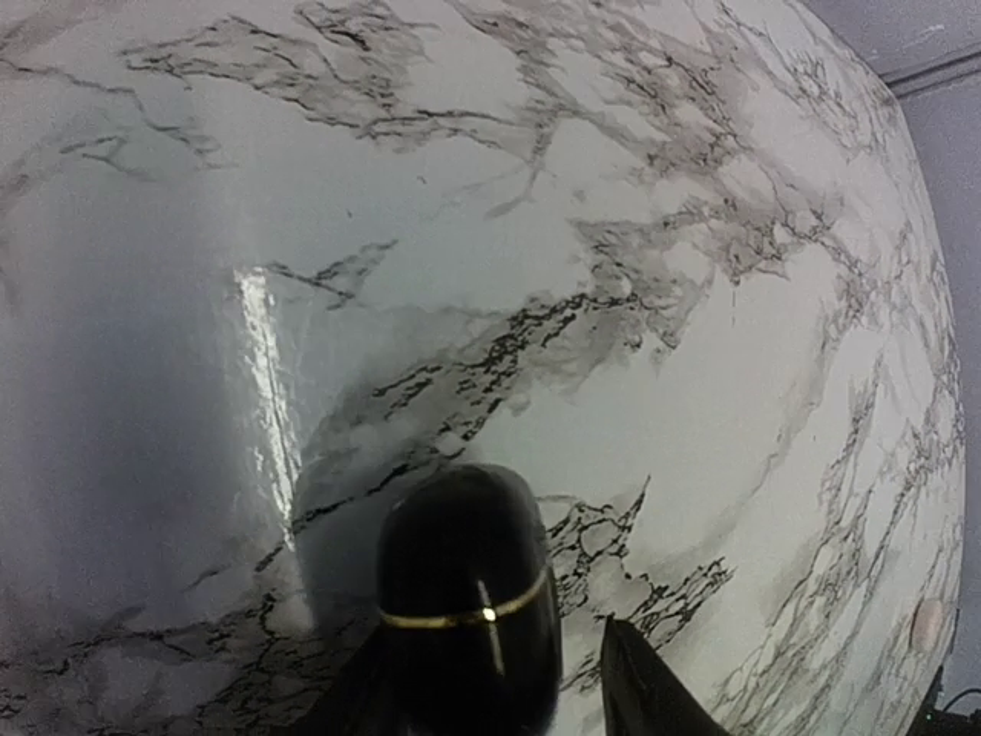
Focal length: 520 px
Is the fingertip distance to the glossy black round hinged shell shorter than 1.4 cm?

No

